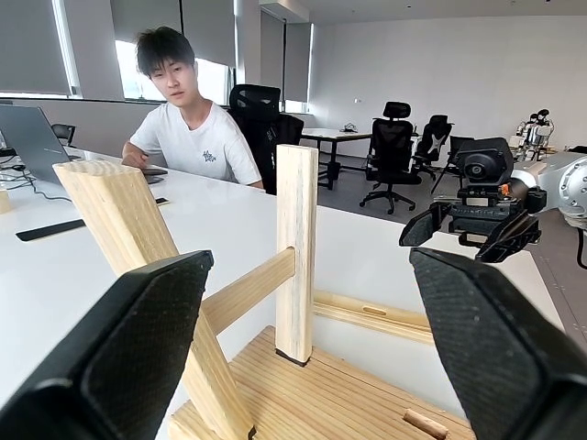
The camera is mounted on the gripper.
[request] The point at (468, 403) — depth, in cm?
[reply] The point at (468, 403) sits about 6.5 centimeters away.
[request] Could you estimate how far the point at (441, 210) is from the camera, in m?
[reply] Maybe 0.290 meters.
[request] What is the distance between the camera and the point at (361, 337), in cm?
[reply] It's about 36.1 centimeters away.
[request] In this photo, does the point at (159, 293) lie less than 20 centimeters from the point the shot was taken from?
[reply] Yes.
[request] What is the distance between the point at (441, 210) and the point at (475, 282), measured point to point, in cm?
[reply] Roughly 25.2 centimeters.
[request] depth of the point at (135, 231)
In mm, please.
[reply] 123 millimeters, roughly.
